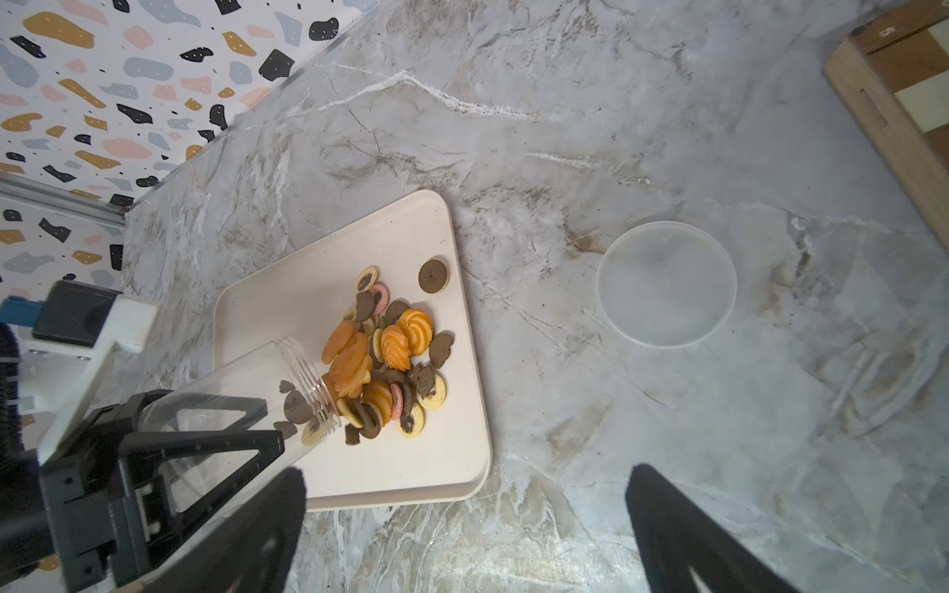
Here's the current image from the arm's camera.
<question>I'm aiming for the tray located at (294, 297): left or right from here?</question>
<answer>left</answer>
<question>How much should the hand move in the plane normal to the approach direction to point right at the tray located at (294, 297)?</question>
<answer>21.6cm left and 9.9cm down</answer>
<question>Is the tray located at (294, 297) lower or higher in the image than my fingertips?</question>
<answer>higher</answer>
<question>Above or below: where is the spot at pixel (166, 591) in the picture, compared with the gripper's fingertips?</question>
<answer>below</answer>
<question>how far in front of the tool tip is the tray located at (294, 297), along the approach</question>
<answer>about 30.1cm</answer>
